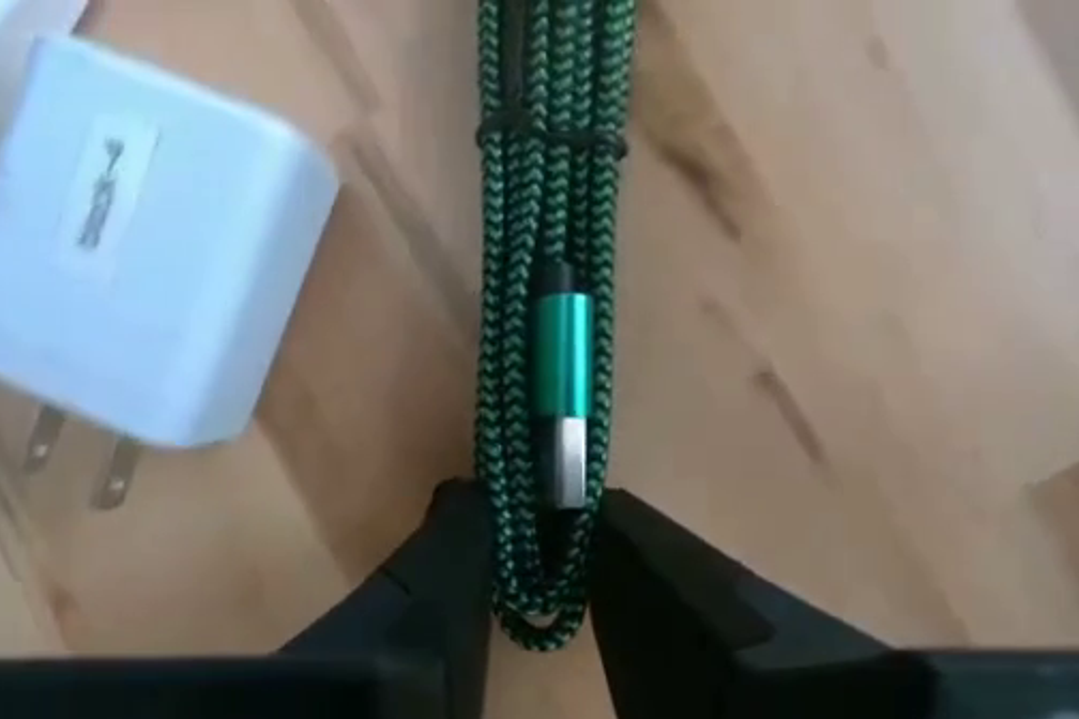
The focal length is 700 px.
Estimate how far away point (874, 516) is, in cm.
10.8
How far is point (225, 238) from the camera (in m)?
0.088
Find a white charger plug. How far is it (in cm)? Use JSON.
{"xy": [159, 191], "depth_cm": 8.7}
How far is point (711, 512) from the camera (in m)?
0.109
